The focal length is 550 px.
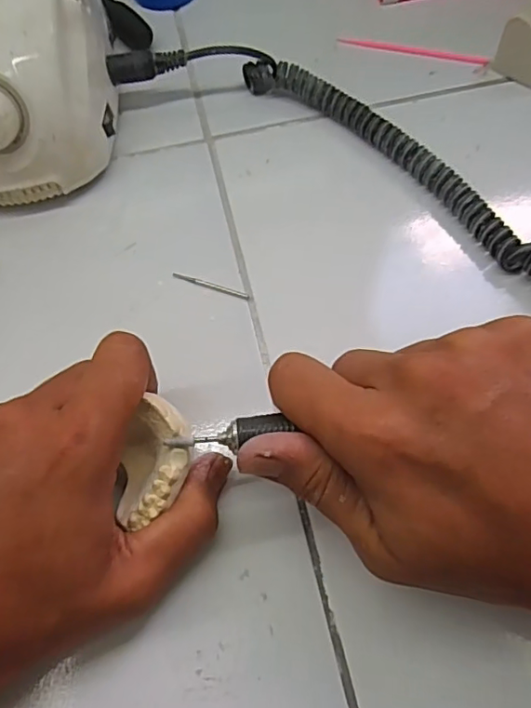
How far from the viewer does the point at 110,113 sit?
316mm

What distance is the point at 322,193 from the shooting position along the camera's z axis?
0.32 metres

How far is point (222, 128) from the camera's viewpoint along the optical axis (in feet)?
1.12

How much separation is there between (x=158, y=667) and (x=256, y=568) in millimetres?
56

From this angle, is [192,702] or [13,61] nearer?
[192,702]

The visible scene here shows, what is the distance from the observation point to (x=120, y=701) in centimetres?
21.5

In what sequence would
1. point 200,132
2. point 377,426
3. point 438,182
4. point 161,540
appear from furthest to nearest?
point 200,132
point 438,182
point 161,540
point 377,426

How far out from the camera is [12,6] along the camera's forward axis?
27.1 centimetres

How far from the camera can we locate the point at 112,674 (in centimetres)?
21.8

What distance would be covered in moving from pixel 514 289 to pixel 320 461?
6.36 inches

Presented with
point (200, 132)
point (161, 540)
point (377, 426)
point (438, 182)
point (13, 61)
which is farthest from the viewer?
point (200, 132)

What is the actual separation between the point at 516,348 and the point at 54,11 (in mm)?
273

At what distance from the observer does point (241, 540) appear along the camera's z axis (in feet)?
0.78

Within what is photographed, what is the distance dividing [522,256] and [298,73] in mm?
167

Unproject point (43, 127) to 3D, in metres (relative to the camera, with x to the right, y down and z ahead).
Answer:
(-0.116, -0.117, 0.284)

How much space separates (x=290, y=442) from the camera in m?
0.20

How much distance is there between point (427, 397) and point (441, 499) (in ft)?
0.11

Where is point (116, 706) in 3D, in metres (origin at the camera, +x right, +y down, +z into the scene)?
(-0.060, 0.143, 0.214)

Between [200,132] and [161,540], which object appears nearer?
[161,540]

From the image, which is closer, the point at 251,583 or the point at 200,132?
the point at 251,583

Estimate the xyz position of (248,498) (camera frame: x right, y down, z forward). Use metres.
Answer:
(-0.008, 0.066, 0.247)

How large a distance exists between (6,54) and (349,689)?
32.7 centimetres

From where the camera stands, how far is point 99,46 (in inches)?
12.42
